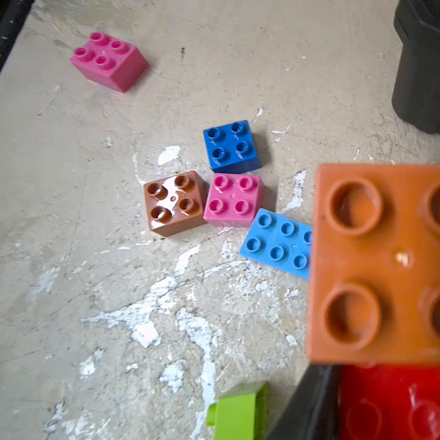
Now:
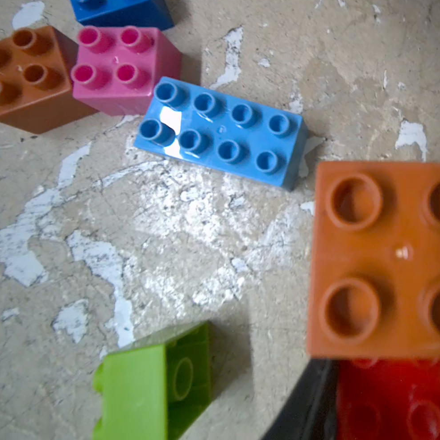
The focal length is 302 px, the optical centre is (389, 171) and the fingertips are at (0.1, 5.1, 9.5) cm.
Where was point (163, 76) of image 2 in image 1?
[260, 208]
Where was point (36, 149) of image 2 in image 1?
[163, 247]
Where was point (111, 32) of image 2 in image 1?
[232, 178]
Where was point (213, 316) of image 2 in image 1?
[270, 378]
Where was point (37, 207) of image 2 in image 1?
[159, 289]
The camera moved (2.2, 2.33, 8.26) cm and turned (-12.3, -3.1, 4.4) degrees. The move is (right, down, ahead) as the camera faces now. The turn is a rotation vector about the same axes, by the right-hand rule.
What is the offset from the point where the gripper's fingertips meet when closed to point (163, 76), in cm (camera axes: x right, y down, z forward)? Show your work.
In image 1: (260, 208)
Lens distortion: small
With the camera's turn undone = (260, 208) rotated by (12.3, 3.1, -4.4) degrees = (280, 152)
Parallax in x = 280 - 163 = 117 px
Pixels from centre = 280 - 389 = -109 px
Depth = (focal length * move right - pixels from centre * move ahead) / parallax = (302 * 2.2 - (-109) * 8.26) / 117 = (664.4 - (-900.34)) / 117 = 1564.74 / 117 = 13.4 cm
Right of the camera ~ -10.1 cm
Down from the camera ~ -3.9 cm
Offset = (right, down, depth) - fingertips = (-10.1, -3.9, 13.4) - (0.1, 5.1, 9.5) = (-10.2, -9.0, 3.9) cm
Is that point where the fingertips would close? no
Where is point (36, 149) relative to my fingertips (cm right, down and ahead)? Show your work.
In image 1: (163, 247)
Lens distortion: small
With the camera's turn undone = (163, 247) rotated by (12.3, 3.1, -4.4) degrees = (198, 194)
Parallax in x = 198 - 36 = 162 px
Pixels from centre = 198 - 389 = -191 px
Depth = (focal length * move right - pixels from centre * move ahead) / parallax = (302 * 2.2 - (-191) * 8.26) / 162 = (664.4 - (-1577.66)) / 162 = 2242.06 / 162 = 13.8 cm
Right of the camera = (x - centre x) * depth / focal length = (36 - 389) * 13.8 / 302 = -16.1 cm
Down from the camera = (y - centre y) * depth / focal length = (149 - 171) * 13.8 / 302 = -1.0 cm
Offset = (right, down, depth) - fingertips = (-16.1, -1.0, 13.8) - (0.1, 5.1, 9.5) = (-16.2, -6.1, 4.3) cm
Is that point where the fingertips would close? no
